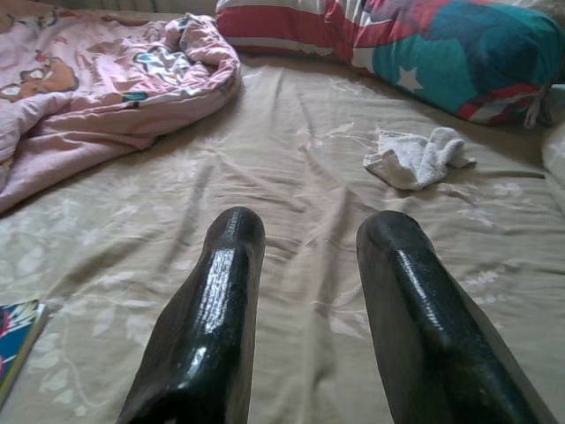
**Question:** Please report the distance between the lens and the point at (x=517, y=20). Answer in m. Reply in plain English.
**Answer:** The z-distance from the camera to the point at (x=517, y=20) is 0.521 meters.

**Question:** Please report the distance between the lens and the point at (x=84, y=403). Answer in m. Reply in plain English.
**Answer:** The z-distance from the camera to the point at (x=84, y=403) is 0.280 meters.

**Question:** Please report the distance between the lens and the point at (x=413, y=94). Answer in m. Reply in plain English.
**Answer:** The z-distance from the camera to the point at (x=413, y=94) is 0.667 meters.

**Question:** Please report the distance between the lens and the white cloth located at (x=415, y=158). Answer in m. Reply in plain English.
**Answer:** The z-distance from the camera to the white cloth located at (x=415, y=158) is 0.520 meters.

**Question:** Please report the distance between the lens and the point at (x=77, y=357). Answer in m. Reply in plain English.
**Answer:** The z-distance from the camera to the point at (x=77, y=357) is 0.307 meters.

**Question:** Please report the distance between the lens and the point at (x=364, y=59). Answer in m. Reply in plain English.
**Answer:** The z-distance from the camera to the point at (x=364, y=59) is 0.718 meters.

